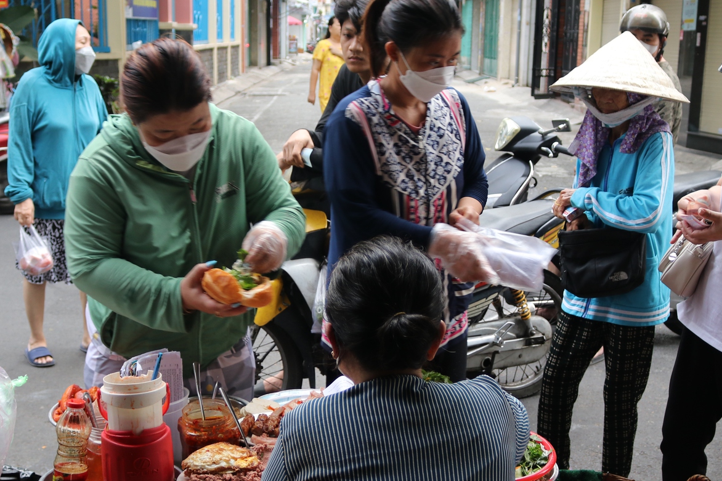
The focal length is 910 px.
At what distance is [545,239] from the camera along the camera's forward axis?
4996mm

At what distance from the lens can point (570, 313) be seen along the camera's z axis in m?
3.32

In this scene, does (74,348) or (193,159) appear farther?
(74,348)

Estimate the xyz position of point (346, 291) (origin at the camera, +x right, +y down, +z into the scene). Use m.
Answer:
(-0.03, 0.10, 1.74)

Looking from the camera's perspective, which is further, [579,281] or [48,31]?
[48,31]

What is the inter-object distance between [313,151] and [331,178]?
1.69 meters

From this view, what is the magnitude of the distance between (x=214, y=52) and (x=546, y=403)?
79.9ft

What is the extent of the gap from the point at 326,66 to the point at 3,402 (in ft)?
27.9

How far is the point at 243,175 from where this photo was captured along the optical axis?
252cm

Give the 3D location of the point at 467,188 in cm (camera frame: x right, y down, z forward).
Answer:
(34, -16, 291)

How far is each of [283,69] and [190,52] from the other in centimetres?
4059

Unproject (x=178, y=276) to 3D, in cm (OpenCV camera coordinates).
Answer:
(-49, 10, 246)

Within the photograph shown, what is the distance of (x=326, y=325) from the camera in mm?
2112

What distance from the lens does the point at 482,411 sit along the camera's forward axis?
171cm

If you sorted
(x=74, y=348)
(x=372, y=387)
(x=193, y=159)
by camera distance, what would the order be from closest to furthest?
(x=372, y=387) < (x=193, y=159) < (x=74, y=348)

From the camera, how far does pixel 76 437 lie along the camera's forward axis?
2.12m

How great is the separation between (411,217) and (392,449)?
1156 mm

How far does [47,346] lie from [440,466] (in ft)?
14.2

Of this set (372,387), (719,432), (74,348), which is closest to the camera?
(372,387)

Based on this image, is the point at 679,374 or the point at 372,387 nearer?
the point at 372,387

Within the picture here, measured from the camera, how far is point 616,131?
10.8ft

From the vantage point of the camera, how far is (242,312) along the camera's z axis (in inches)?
96.0

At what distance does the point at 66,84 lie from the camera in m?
5.10
